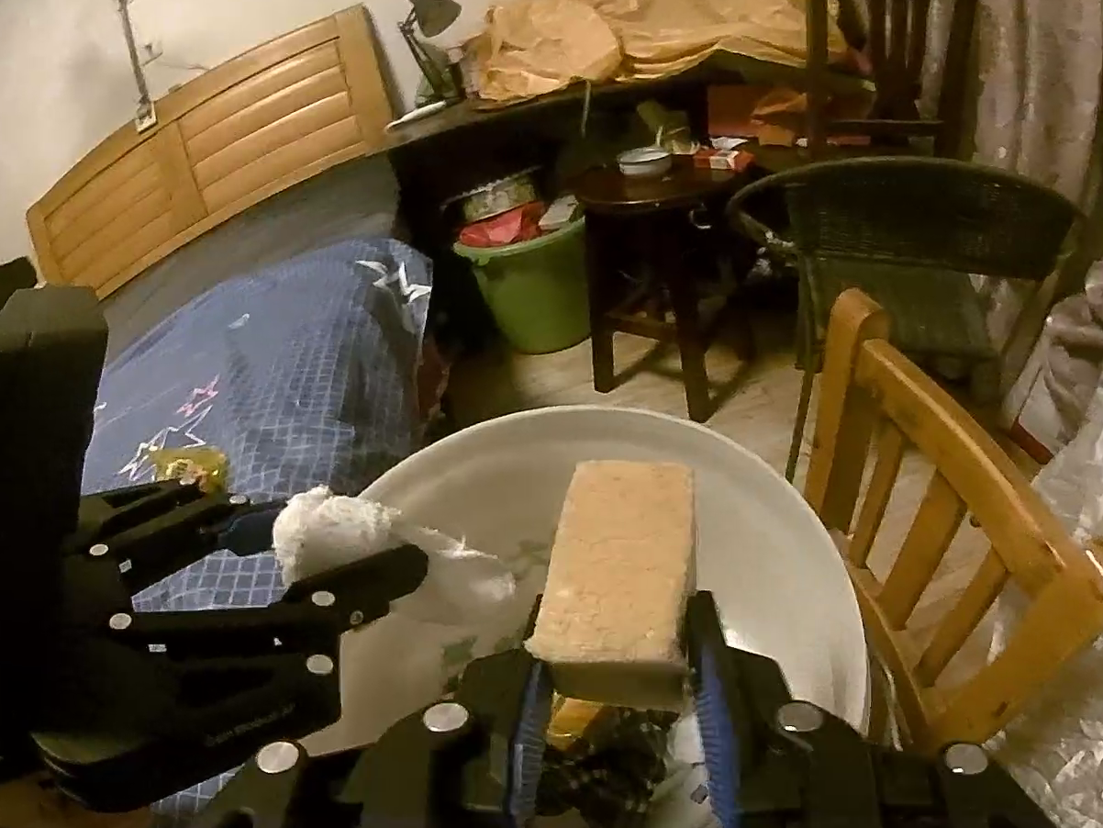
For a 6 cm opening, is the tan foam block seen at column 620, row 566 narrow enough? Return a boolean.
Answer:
true
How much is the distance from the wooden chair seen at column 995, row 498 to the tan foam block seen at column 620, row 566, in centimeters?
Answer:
approximately 22.2 cm
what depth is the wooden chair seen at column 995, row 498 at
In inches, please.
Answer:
approximately 9.4 in
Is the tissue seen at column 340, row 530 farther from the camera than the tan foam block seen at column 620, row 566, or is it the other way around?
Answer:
the tissue
